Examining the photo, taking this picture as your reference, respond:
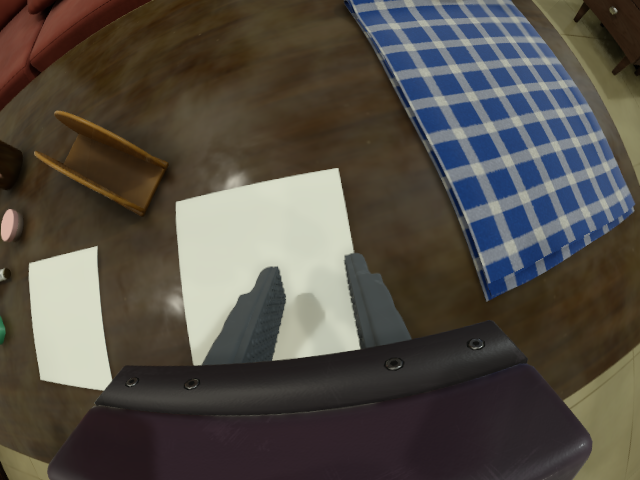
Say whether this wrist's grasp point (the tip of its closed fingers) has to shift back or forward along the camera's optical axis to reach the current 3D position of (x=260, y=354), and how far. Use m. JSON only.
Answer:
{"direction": "back", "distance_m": 0.071}

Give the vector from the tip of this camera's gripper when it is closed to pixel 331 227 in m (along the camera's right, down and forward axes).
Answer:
(0.012, -0.033, 0.038)

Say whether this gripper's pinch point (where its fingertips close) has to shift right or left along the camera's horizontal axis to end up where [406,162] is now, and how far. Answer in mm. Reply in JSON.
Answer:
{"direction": "right", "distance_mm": 72}

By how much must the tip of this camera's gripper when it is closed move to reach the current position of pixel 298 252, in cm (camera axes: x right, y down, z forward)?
(-1.2, -1.4, 3.7)

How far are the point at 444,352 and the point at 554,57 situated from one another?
38.5 centimetres

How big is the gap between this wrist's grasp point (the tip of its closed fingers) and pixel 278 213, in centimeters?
6.7

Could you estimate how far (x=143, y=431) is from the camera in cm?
4.9

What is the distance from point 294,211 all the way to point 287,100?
0.103m

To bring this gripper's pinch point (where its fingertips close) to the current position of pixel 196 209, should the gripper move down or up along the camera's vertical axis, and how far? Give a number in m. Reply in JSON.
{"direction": "up", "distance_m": 0.049}

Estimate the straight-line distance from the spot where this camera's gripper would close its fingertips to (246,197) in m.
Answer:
0.091

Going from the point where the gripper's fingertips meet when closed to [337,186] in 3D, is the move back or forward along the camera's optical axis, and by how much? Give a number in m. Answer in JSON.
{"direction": "forward", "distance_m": 0.042}

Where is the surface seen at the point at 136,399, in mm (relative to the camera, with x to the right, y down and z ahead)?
(-47, 41, 60)

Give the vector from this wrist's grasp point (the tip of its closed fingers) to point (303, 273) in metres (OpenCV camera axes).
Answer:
(-0.009, 0.001, 0.034)

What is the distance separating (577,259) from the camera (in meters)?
0.202

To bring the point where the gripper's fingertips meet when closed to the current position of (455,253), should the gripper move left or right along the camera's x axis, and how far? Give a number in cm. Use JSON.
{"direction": "right", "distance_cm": 10.6}

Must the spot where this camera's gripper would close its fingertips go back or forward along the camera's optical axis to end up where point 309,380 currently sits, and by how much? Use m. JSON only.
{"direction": "back", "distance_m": 0.121}

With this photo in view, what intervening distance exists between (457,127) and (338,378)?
233mm

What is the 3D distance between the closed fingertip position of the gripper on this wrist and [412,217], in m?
0.091

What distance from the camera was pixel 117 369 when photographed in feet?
0.713

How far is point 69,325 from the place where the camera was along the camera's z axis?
8.93 inches
